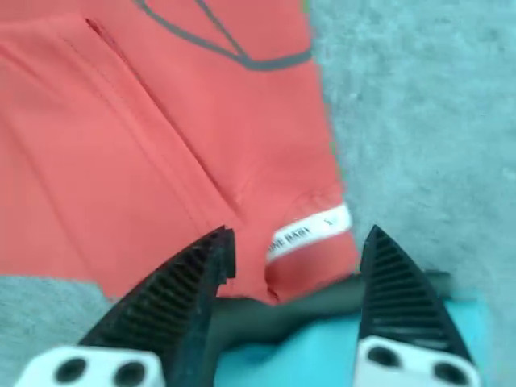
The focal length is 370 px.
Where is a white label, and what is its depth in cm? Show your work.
Position in the image: (310, 231)
Edges: (269, 246), (350, 214)
Span in pixels = √((350 - 269)² + (246 - 214)²) = 87 px
Actual span ≈ 4.3 cm
Distance = focal length · actual span / span in pixels = 370 · 4.3 / 87 = 18.3 cm
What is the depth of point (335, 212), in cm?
17.7
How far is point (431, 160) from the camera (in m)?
0.17
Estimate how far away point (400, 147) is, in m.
0.16
